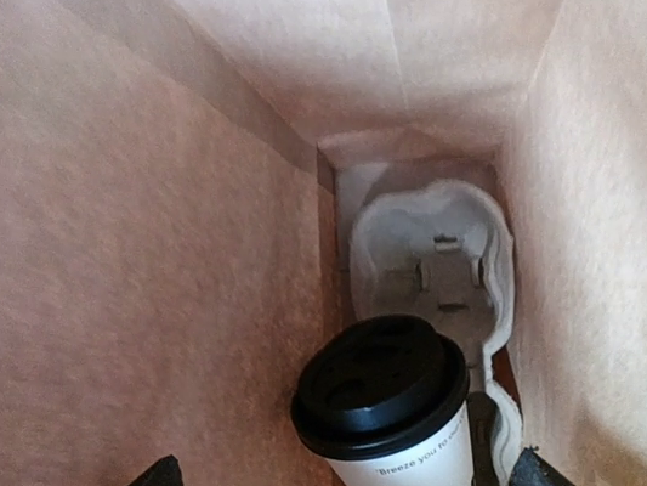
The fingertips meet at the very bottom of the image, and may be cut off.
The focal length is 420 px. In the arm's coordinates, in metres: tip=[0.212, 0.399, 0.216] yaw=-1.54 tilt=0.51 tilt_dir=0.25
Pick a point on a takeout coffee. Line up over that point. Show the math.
Takeout coffee: pixel (390, 435)
Spot straight below the gripper: (366, 408)
Gap right in the picture ~ 0.010 m
Gap up in the picture ~ -0.011 m
Picture right, in the arm's axes = (cos(yaw), sin(yaw)) = (cos(-1.54), sin(-1.54)) = (0.031, -1.000)
Picture up, in the arm's axes = (-sin(yaw), cos(yaw)) = (1.000, 0.031)
Move = gap right * picture right + gap up * picture up = 0.010 * (0.031, -1.000) + (-0.011) * (1.000, 0.031) = (-0.011, -0.010) m
Goal = tip + move = (0.212, 0.399) + (-0.011, -0.010) = (0.201, 0.389) m
Length of the move = sqrt((-0.011)**2 + (-0.010)**2) = 0.015 m
Lined up already (within 0.02 m)? 0.015 < 0.02, so yes
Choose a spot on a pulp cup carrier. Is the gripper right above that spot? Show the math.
Pulp cup carrier: pixel (432, 270)
Spot straight below the gripper: (366, 408)
Gap right in the picture ~ 0.035 m
Gap up in the picture ~ 0.060 m
Picture right, in the arm's axes = (cos(yaw), sin(yaw)) = (cos(-1.54), sin(-1.54)) = (0.031, -1.000)
Picture up, in the arm's axes = (-sin(yaw), cos(yaw)) = (1.000, 0.031)
Move = gap right * picture right + gap up * picture up = 0.035 * (0.031, -1.000) + 0.060 * (1.000, 0.031) = (0.061, -0.033) m
Goal = tip + move = (0.212, 0.399) + (0.061, -0.033) = (0.273, 0.366) m
Length of the move = sqrt(0.061**2 + (-0.033)**2) = 0.069 m
Lined up (within 0.02 m)? 0.069 >= 0.02, so no
